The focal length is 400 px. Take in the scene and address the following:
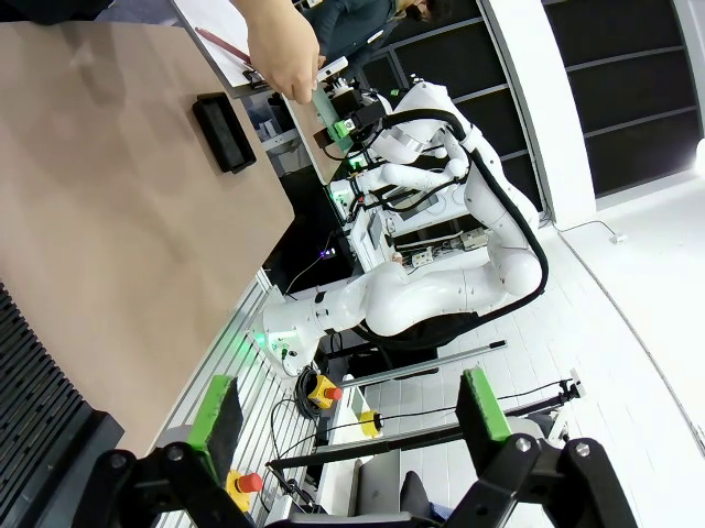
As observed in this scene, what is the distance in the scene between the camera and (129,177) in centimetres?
53.1

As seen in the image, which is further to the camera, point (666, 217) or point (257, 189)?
point (666, 217)

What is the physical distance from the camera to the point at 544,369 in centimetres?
297.6

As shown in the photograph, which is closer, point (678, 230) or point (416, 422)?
point (416, 422)

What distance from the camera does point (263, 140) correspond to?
7.030ft

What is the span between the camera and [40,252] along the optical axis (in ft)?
1.158

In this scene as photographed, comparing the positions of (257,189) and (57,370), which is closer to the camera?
(57,370)

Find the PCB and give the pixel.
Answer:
(325, 107)

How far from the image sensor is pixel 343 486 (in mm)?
1058

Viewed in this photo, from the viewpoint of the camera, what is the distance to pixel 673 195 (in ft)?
12.964

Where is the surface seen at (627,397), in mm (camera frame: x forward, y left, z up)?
(2298, -1988, -920)

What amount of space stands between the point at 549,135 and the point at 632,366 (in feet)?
9.389

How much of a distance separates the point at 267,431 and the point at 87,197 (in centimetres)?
68.9

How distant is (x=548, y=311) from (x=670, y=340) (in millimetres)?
1278

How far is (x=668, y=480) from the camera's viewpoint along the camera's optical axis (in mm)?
1611

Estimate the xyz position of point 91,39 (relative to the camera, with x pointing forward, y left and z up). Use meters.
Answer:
(0.481, 0.430, 0.384)

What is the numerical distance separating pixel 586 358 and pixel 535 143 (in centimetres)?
267.2

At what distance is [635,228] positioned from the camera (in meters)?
3.874
